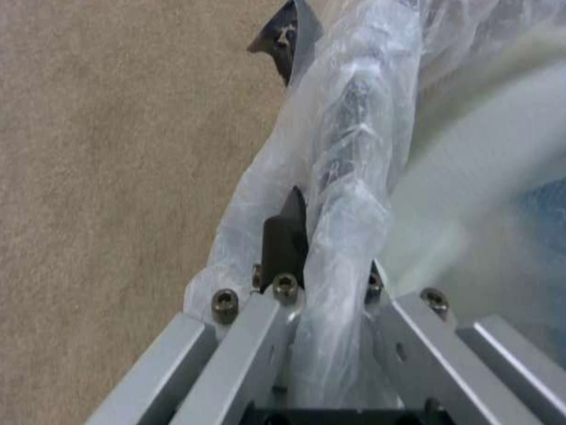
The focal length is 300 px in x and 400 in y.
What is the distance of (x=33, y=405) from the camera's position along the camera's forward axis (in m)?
0.318

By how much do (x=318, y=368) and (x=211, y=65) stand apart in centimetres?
40.8

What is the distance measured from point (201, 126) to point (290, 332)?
0.355 m

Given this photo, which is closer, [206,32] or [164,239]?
[164,239]

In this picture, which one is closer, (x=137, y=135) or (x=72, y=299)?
(x=72, y=299)

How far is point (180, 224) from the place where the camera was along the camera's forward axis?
15.06 inches

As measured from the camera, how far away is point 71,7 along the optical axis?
0.411 metres

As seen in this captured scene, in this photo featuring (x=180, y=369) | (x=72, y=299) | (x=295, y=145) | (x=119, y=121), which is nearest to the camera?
(x=180, y=369)

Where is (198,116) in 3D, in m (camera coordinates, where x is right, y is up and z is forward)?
(-0.117, 0.100, 0.413)

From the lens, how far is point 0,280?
0.335m

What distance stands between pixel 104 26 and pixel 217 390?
47.7cm

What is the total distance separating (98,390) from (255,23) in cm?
42.7

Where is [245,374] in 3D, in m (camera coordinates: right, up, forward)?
(-0.009, -0.028, 0.070)

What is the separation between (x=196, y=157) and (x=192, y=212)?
57mm

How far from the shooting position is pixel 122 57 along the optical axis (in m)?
0.410

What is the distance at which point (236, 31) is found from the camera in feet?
1.487

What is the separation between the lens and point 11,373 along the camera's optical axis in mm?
320

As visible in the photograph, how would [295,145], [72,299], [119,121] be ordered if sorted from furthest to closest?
[119,121]
[72,299]
[295,145]

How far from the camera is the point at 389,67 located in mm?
118

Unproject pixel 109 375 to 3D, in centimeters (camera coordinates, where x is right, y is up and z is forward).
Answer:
(-20.0, -14.0, 33.7)

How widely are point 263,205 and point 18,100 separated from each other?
16.27 inches

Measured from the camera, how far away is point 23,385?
1.051 ft

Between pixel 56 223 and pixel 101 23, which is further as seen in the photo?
pixel 101 23
